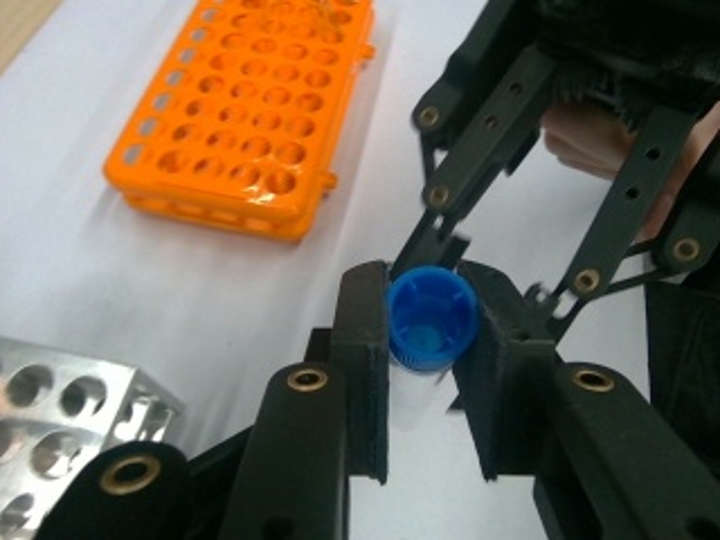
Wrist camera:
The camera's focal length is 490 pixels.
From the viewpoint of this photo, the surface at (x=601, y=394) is 66 mm away.
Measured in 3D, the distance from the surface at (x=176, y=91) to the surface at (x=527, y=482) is 321 mm.
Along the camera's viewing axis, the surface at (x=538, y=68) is 129 mm out.
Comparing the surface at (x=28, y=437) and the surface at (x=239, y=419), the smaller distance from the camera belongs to the surface at (x=28, y=437).
